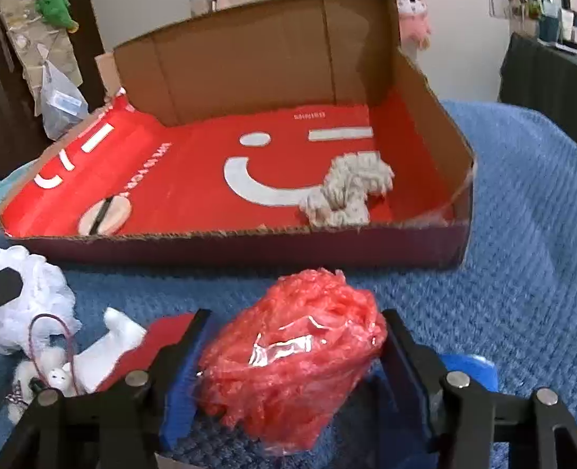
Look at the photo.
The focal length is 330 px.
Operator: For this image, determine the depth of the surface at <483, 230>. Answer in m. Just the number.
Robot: 0.183
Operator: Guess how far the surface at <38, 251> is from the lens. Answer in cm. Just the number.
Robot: 20.9
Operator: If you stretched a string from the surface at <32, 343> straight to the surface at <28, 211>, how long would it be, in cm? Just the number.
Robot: 15.6
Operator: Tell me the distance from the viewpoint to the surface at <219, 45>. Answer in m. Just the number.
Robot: 0.327
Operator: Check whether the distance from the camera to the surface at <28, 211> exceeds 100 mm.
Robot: yes
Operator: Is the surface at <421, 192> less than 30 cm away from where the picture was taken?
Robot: yes
